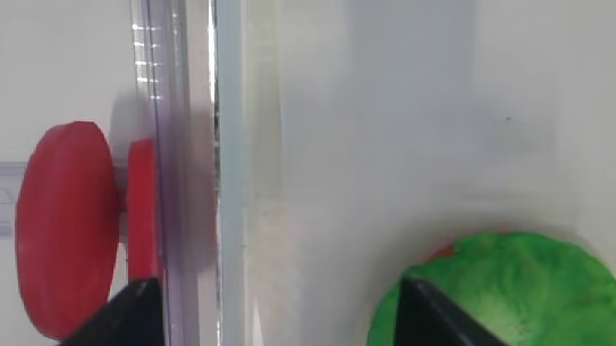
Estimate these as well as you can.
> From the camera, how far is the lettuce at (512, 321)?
243 millimetres
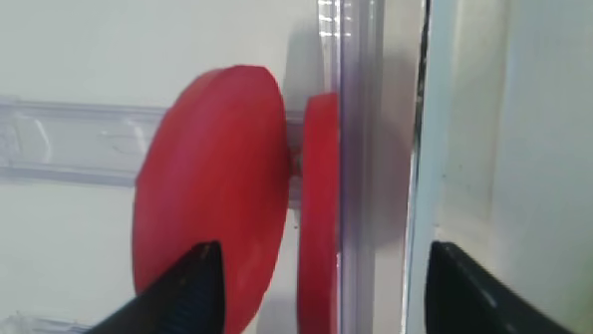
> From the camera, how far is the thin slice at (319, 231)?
104 millimetres
